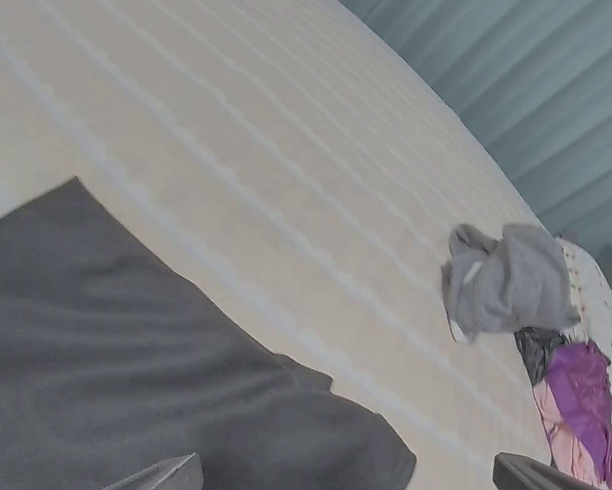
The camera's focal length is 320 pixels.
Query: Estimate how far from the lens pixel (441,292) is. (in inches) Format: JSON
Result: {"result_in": 14.4}
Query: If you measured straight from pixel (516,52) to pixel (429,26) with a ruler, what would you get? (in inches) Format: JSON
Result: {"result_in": 14.5}
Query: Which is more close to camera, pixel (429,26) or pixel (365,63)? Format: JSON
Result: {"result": "pixel (365,63)"}
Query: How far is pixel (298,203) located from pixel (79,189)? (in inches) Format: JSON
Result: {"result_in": 7.3}
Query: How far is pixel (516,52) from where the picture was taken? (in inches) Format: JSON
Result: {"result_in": 41.0}
